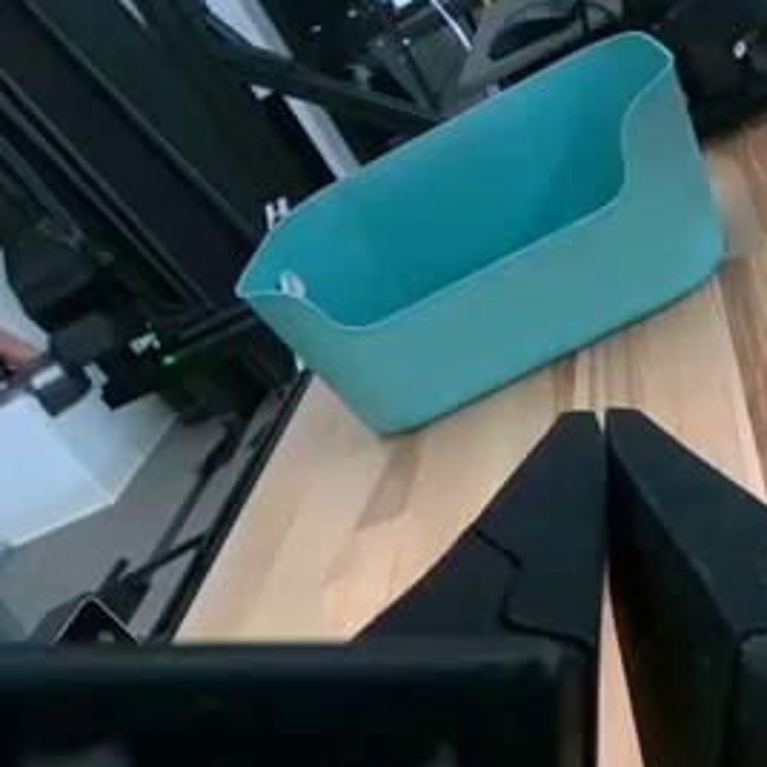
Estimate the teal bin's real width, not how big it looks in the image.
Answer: 24.1 centimeters.
